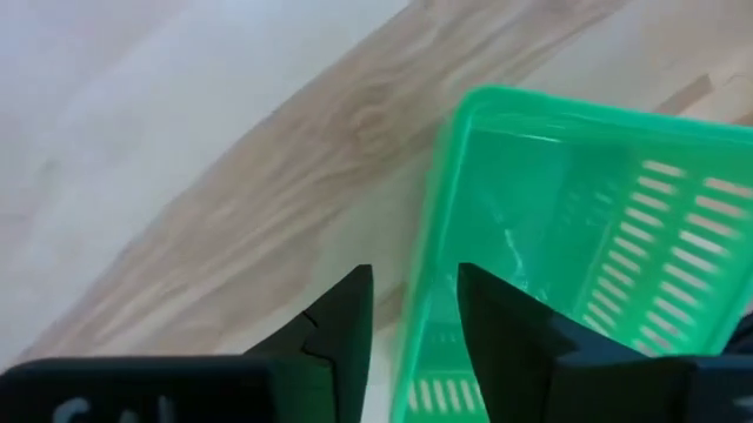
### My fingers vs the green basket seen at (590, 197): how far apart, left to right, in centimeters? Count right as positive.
8.2

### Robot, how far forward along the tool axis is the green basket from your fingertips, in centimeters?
6.4

